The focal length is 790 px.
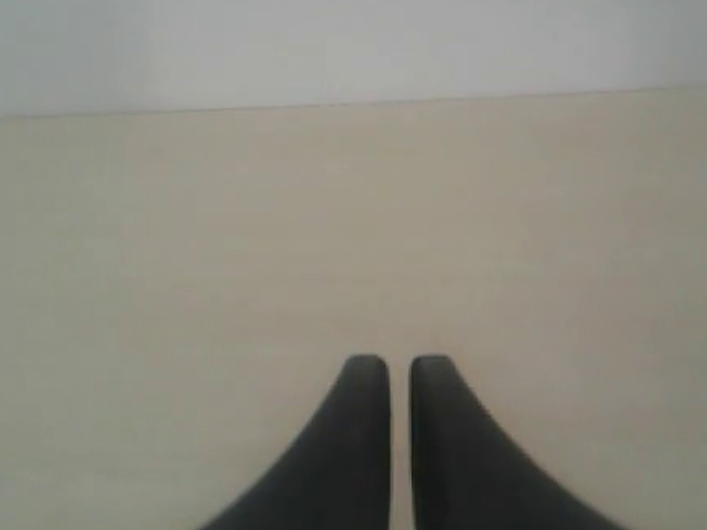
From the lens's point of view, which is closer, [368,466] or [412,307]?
[368,466]

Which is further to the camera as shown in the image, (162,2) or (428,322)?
(162,2)

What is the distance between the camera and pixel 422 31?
629 mm

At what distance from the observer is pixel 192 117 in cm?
68.3

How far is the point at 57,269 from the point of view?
19.85 inches

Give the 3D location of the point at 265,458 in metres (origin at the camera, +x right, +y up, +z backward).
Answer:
(-0.038, -0.085, -0.359)

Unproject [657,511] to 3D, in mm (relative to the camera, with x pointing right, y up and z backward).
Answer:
(121, -97, -316)

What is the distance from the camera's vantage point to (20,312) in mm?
469

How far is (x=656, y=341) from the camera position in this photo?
1.300 feet

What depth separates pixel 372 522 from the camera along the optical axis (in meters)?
0.07

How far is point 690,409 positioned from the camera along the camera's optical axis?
35.8 centimetres

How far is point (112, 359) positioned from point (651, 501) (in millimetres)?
271

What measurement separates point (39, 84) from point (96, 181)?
144 millimetres

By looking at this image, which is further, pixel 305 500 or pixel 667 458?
pixel 667 458

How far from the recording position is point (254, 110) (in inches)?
26.96

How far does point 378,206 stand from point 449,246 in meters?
0.07

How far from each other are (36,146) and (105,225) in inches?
6.34

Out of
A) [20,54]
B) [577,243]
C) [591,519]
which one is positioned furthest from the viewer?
[20,54]

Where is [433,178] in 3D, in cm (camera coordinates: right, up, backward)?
(5.7, 6.1, -55.8)

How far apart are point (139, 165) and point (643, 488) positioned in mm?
437

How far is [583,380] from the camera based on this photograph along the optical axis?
379 millimetres

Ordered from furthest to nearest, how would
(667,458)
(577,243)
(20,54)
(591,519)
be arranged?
(20,54)
(577,243)
(667,458)
(591,519)

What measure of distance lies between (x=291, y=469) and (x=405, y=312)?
353mm
